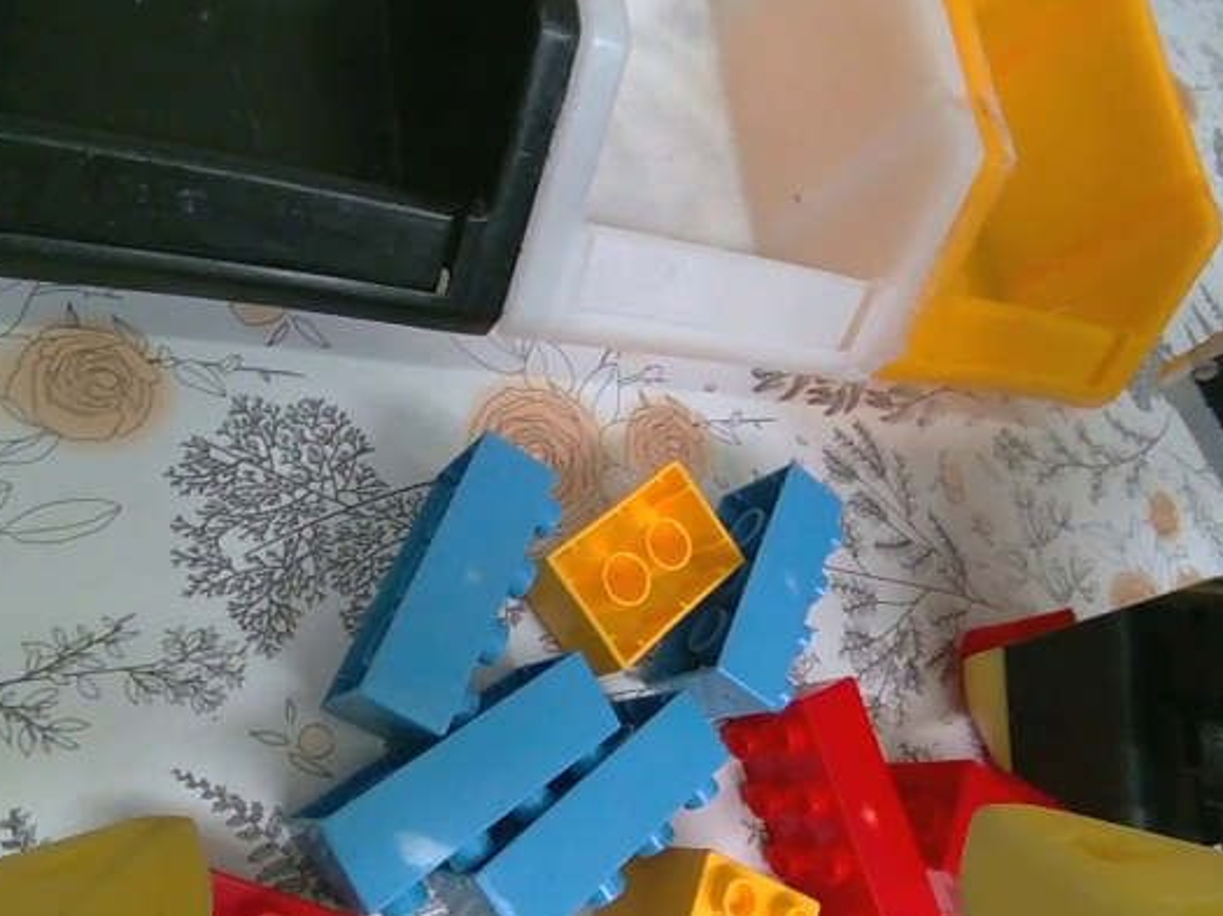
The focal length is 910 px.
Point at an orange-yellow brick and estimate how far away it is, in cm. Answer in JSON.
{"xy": [620, 583], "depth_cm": 21.5}
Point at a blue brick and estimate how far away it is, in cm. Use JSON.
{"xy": [434, 625], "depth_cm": 18.0}
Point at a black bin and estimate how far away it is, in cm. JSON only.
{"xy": [285, 134], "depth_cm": 22.5}
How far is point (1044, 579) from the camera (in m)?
0.326
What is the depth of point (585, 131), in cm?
18.8
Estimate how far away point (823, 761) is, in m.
0.218
